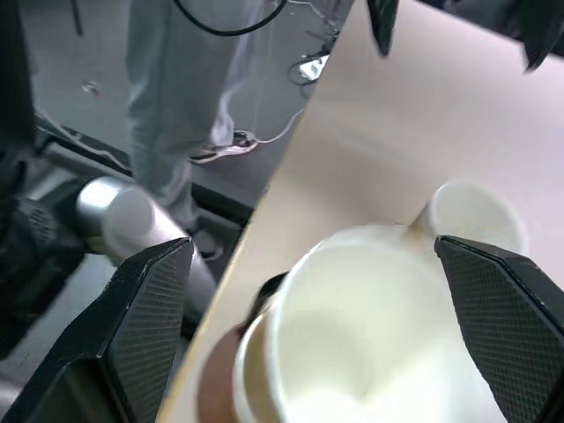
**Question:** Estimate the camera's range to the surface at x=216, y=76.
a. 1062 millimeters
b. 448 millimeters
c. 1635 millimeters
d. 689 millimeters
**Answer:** d

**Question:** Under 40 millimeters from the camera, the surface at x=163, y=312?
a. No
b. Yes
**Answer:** a

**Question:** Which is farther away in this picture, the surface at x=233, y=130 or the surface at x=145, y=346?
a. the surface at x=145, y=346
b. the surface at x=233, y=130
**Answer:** b

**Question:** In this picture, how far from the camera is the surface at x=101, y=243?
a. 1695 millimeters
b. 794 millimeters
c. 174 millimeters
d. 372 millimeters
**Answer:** d

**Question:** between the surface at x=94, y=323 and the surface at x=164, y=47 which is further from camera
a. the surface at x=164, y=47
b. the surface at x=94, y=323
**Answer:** a

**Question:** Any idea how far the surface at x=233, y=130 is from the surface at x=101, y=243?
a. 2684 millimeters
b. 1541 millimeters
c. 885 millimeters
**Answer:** c

